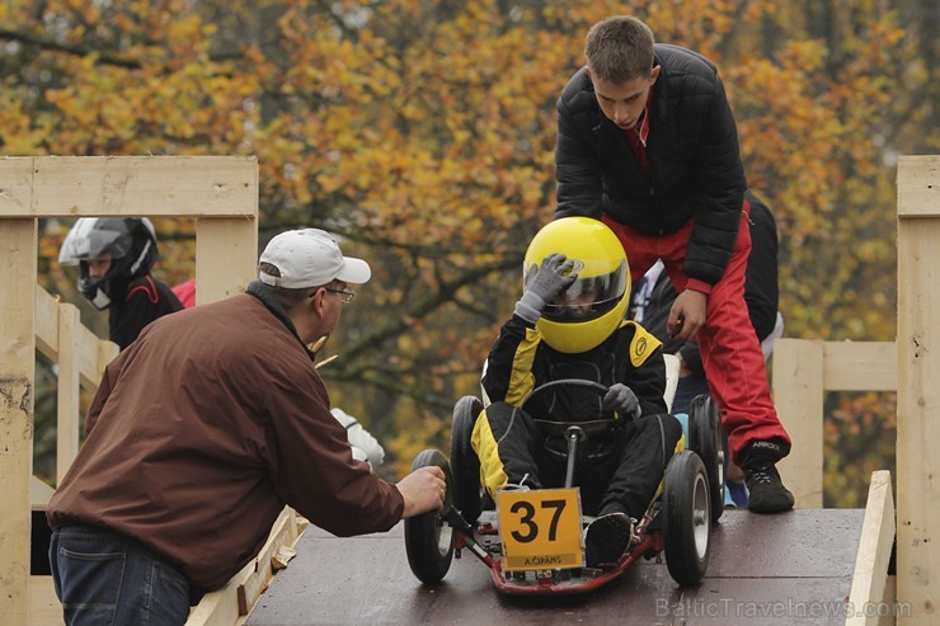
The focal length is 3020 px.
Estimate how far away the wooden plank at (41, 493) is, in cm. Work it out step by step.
Opposite edges: (34, 475), (34, 510)
True span ≈ 16.4 cm
Span in pixels = 510 - 475 = 35 px
Distance = focal length · true span / span in pixels = 3020 · 16.4 / 35 = 1415.1 cm
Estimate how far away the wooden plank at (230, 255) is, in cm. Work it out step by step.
Opposite edges: (222, 217), (222, 299)
True span ≈ 29.8 cm
Span in pixels = 299 - 217 = 82 px
Distance = focal length · true span / span in pixels = 3020 · 29.8 / 82 = 1097.5 cm
